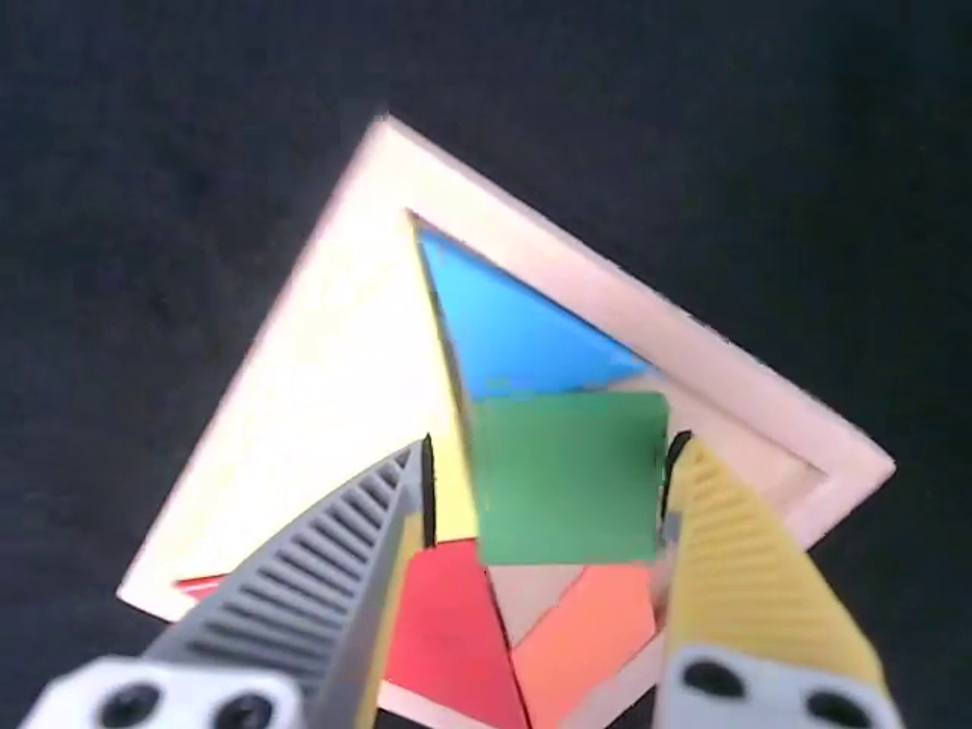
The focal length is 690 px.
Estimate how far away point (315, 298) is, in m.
0.127
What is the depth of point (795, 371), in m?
0.133
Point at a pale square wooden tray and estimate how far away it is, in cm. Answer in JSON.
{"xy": [327, 327], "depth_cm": 12.9}
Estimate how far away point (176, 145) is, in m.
0.121
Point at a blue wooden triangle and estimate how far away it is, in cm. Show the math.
Position in the image: (517, 327)
Edge pixels: (476, 400), (541, 294)
Apparent size = √((541 − 476)² + (400 − 294)²) = 124 px
Physical size ≈ 2.5 cm
Depth = focal length × physical size ÷ apparent size = 690 × 2.5 ÷ 124 = 13.9 cm
